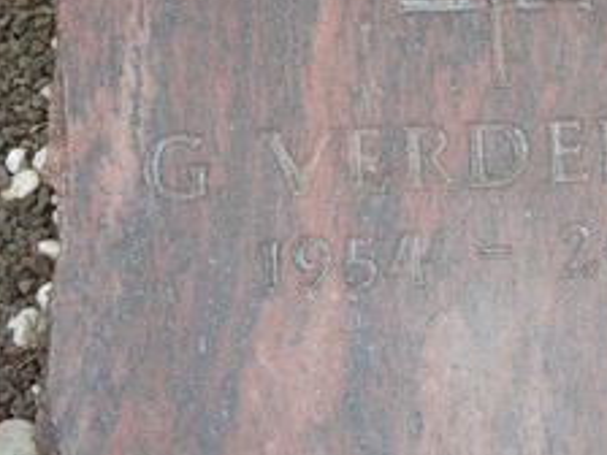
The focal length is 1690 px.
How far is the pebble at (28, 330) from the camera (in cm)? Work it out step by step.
Edge pixels: (26, 307), (26, 349)
True span ≈ 2.9 cm
Span in pixels = 349 - 307 = 42 px
Depth = focal length · true span / span in pixels = 1690 · 2.9 / 42 = 116.7 cm
